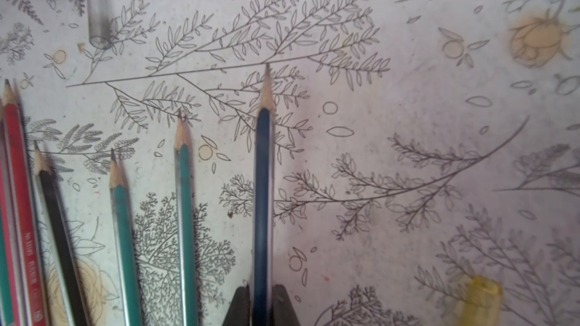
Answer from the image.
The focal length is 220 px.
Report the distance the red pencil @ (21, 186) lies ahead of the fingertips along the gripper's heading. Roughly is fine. Around 4 centimeters to go.
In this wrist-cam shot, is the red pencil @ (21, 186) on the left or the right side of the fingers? Should be left.
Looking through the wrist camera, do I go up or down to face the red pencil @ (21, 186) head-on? Up, in the image.
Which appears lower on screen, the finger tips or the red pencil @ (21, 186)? In the photo, the finger tips appear lower than the red pencil @ (21, 186).
